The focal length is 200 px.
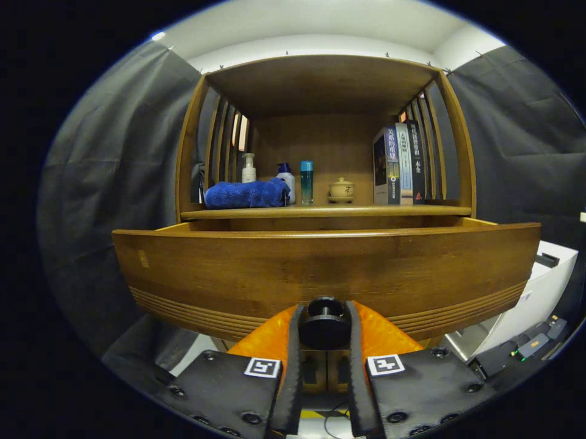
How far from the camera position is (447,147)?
2.930 ft

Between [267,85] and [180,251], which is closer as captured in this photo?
[180,251]

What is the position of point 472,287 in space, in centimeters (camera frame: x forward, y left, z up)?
(12.7, -17.5, -7.8)

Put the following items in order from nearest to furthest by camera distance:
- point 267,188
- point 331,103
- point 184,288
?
point 184,288 → point 267,188 → point 331,103

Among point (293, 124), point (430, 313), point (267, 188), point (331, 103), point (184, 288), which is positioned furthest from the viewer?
point (293, 124)

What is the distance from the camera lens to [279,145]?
64.9cm

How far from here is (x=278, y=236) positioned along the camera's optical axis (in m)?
0.153

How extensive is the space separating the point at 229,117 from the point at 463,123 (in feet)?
1.895

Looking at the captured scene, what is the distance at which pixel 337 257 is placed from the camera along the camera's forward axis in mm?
146

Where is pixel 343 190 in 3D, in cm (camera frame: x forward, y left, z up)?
(55.2, -14.2, 9.6)

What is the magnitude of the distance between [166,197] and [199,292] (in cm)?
101.3

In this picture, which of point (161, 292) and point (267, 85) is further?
point (267, 85)

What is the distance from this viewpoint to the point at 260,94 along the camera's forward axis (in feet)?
1.510

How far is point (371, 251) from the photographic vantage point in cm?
14.1

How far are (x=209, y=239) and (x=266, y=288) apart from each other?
6.8 centimetres

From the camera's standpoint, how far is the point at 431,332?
5.28 inches

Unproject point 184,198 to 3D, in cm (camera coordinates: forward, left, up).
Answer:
(34.8, 21.3, 4.8)

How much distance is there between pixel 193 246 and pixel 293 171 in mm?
538

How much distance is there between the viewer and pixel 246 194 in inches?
15.16

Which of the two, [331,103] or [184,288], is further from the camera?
[331,103]

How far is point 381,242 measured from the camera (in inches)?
5.47

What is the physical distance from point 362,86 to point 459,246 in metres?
0.521

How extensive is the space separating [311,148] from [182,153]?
0.434 meters
